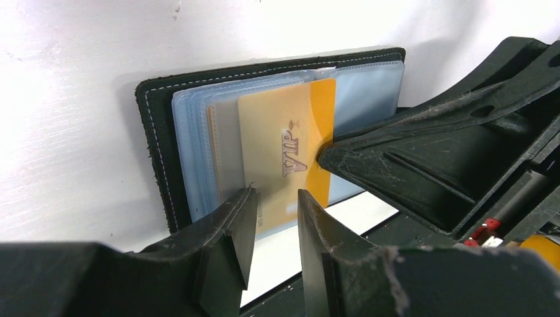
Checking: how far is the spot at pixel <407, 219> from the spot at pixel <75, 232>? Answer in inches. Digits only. 11
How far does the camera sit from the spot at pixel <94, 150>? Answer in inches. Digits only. 4
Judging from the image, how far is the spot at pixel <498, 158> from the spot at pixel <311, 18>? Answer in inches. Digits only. 4
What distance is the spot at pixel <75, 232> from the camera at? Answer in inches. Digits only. 5
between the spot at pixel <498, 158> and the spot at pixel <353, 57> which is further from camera spot at pixel <353, 57>
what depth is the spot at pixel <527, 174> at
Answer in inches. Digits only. 5
